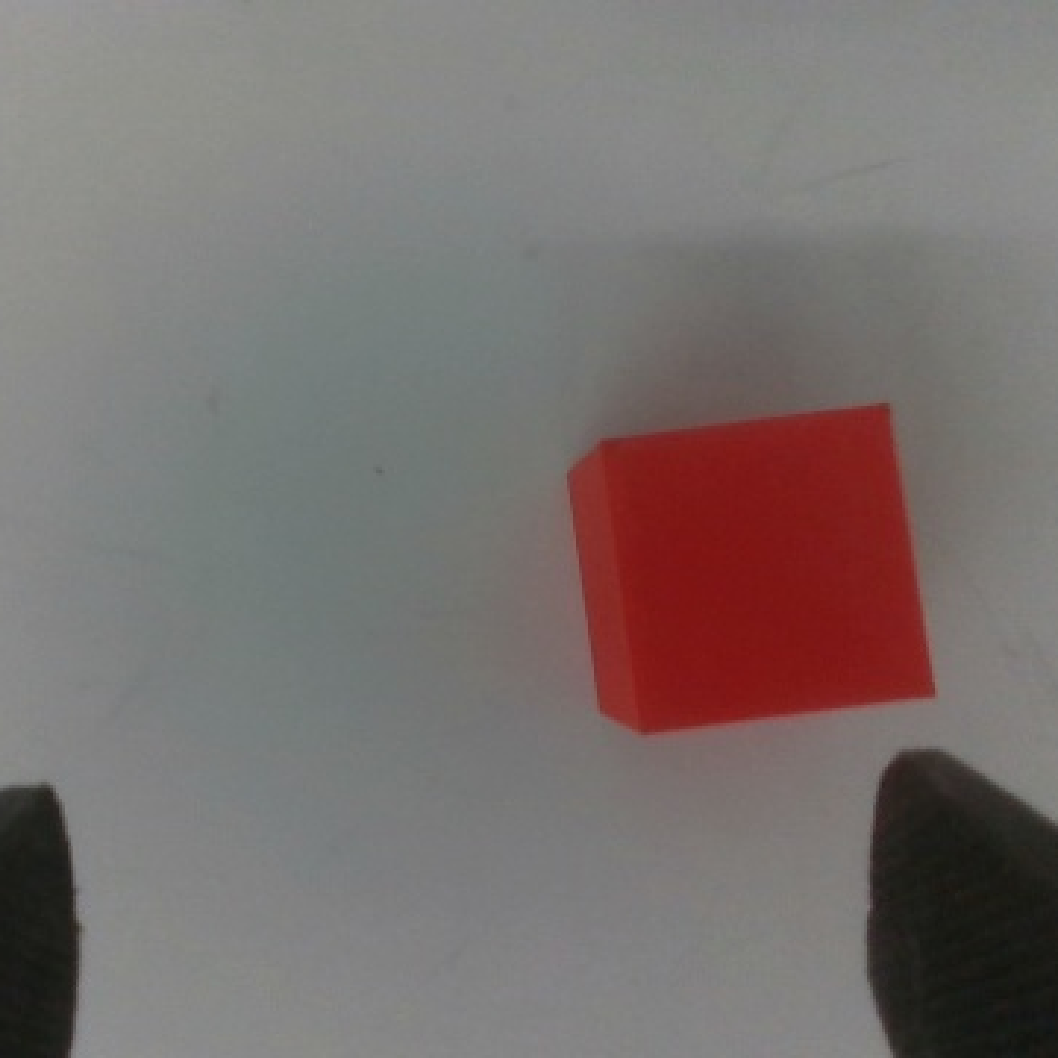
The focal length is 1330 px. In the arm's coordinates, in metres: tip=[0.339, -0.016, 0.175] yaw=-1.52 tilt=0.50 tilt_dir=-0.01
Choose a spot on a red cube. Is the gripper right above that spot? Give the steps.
Red cube: at (742, 518)
Spot straight below the gripper: (458, 762)
Error right in the picture ~ 0.048 m
Error up in the picture ~ 0.041 m
Picture right, in the arm's axes = (cos(yaw), sin(yaw)) = (cos(-1.52), sin(-1.52)) = (0.051, -0.999)
Picture up, in the arm's axes = (-sin(yaw), cos(yaw)) = (0.999, 0.051)
Move = error right * picture right + error up * picture up = 0.048 * (0.051, -0.999) + 0.041 * (0.999, 0.051) = (0.043, -0.046) m
New position = tip + move = (0.339, -0.016) + (0.043, -0.046) = (0.382, -0.062) m
Length of the move = sqrt(0.043**2 + (-0.046)**2) = 0.063 m
Lined up (within 0.02 m)? 0.063 >= 0.02, so no
